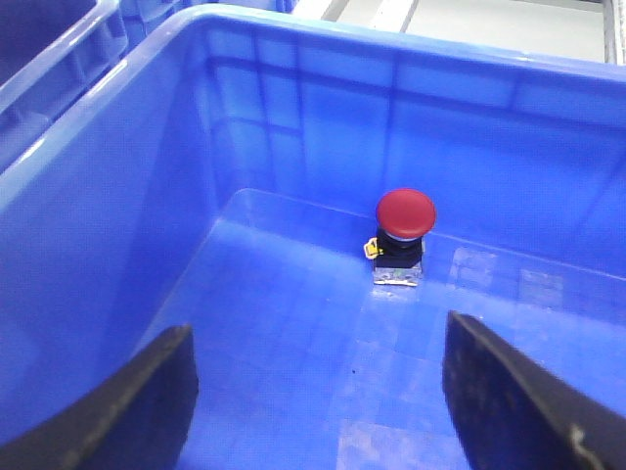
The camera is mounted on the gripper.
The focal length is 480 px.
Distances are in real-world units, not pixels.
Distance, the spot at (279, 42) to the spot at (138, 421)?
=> 265 millimetres
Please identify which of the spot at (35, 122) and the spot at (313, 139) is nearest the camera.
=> the spot at (35, 122)
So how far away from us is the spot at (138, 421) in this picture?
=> 83 millimetres
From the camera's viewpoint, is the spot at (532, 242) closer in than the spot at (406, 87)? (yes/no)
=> no
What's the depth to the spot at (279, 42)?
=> 304 millimetres
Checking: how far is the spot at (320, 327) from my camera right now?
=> 342 millimetres
